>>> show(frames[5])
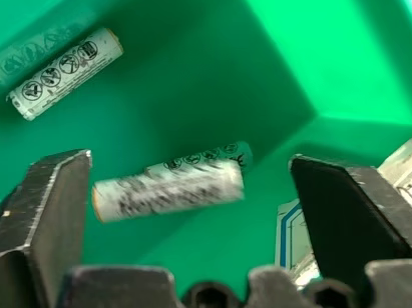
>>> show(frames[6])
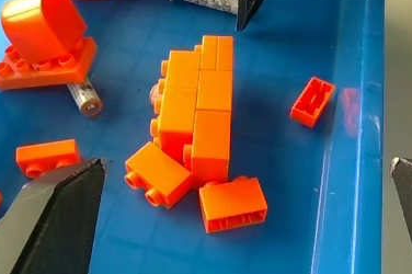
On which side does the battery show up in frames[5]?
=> Left.
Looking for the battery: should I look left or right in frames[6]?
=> Left.
